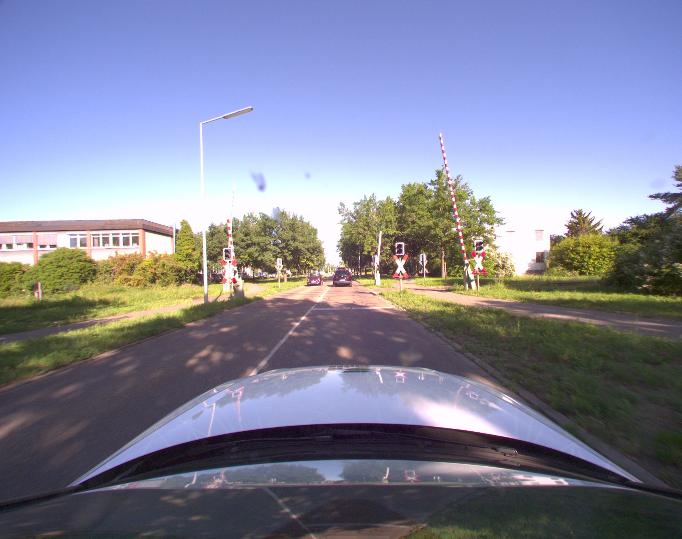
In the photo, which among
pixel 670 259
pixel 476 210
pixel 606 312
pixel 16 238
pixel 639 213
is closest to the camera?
pixel 606 312

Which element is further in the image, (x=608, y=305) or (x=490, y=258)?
(x=490, y=258)

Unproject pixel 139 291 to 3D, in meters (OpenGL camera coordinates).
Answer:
(-18.87, -2.13, -23.34)

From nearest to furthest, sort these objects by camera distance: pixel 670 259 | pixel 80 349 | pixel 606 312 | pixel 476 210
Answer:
pixel 80 349, pixel 606 312, pixel 670 259, pixel 476 210

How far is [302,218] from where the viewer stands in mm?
36549

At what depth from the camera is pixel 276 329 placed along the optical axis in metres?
6.69

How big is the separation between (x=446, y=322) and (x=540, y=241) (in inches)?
1721

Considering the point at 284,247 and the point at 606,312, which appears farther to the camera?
the point at 284,247

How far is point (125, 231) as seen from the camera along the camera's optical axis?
31332 mm

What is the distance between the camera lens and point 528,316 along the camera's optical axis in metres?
6.71

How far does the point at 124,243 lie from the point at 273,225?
23.9 m

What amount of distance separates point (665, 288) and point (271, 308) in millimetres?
14678

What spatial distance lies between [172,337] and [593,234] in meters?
50.3

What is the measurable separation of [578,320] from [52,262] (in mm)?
33138

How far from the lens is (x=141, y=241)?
3150 centimetres

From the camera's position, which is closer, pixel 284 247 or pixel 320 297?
pixel 320 297

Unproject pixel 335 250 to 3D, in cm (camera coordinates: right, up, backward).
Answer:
(-188, 334, -4849)

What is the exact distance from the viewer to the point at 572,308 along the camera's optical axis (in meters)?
7.99

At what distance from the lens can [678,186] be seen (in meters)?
32.7

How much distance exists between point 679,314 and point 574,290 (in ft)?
19.1

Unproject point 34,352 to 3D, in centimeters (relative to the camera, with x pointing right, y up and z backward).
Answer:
(-612, -163, -501)

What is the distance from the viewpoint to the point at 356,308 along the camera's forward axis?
10030 millimetres

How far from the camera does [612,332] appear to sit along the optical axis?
4.69m
